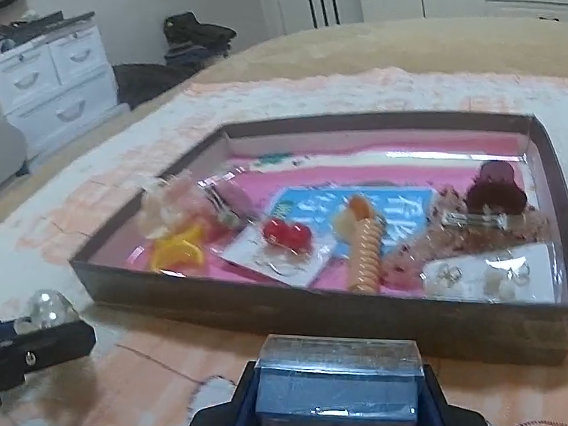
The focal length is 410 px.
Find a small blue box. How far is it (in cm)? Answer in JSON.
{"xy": [329, 396], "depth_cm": 10.0}
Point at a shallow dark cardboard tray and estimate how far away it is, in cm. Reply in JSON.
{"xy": [456, 330], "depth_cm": 16.7}
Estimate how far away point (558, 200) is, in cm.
21.8
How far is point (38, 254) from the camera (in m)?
0.337
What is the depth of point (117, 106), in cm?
146.6
